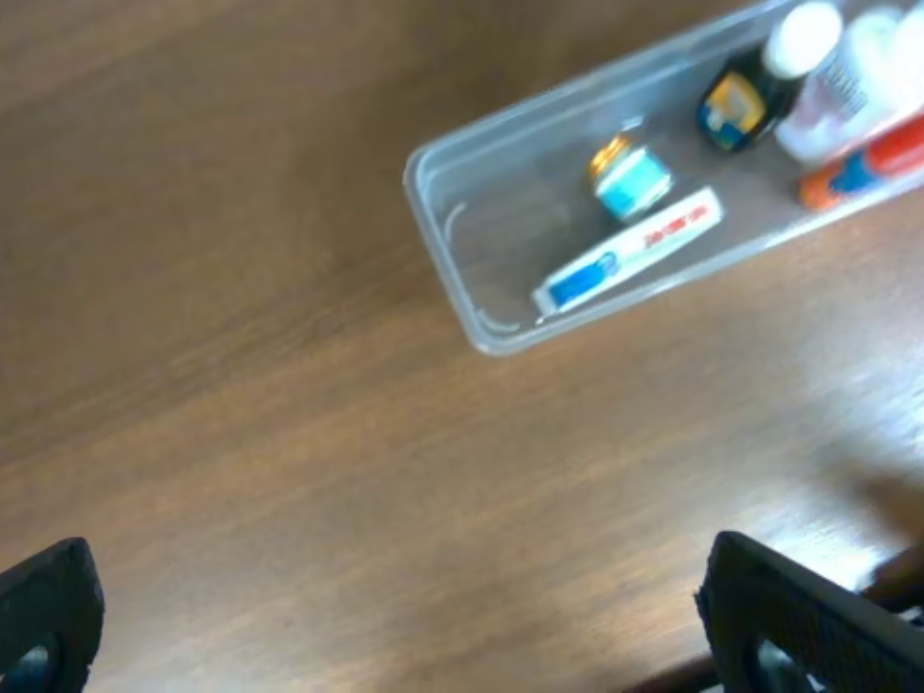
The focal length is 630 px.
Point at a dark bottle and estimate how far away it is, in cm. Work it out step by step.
Pixel: (749, 97)
Edges: (743, 52), (799, 93)
Size in the image = sqrt((799 - 743)**2 + (93 - 52)**2) = 69 px
Physical size ~ 4.1 cm
Depth = focal length * physical size / size in the image = 630 * 4.1 / 69 = 37.4 cm
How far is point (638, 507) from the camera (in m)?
0.443
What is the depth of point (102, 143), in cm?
48.8
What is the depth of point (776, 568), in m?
0.079
